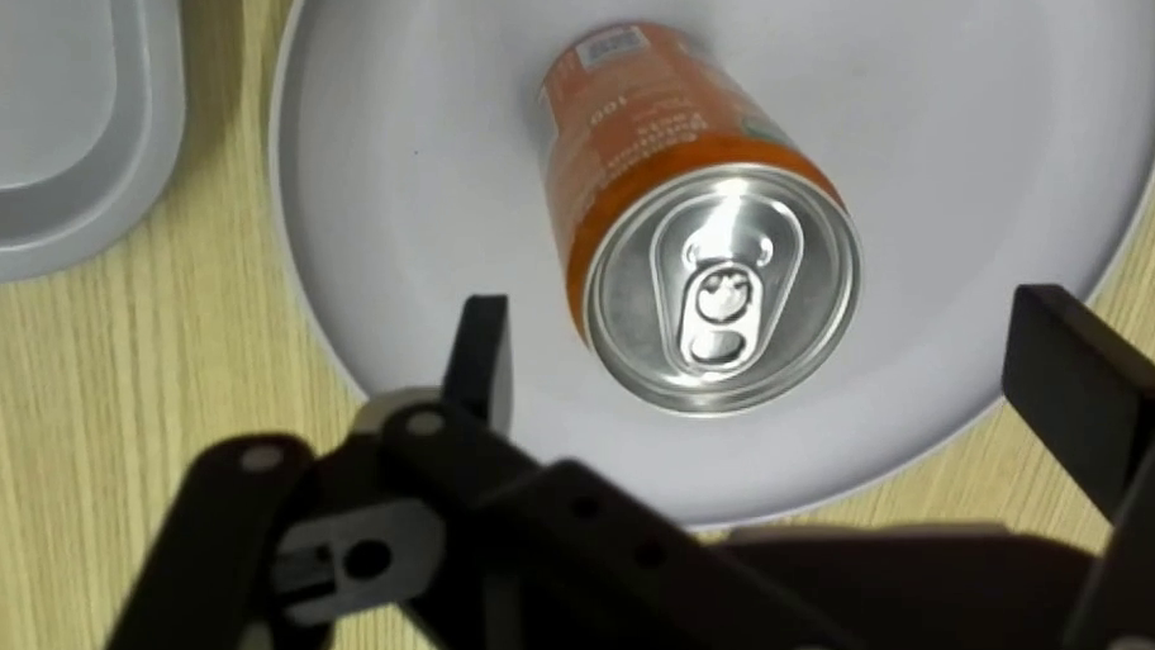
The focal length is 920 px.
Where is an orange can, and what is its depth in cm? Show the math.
Pixel: (698, 216)
Opposite edges: (575, 322), (776, 125)
Span in the image = sqrt((776 - 575)^2 + (322 - 125)^2) = 281 px
Real span ≈ 5.3 cm
Distance = focal length * real span / span in the image = 920 * 5.3 / 281 = 17.4 cm
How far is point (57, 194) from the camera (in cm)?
24.6
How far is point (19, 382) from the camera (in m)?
0.277
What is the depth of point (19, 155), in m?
0.245
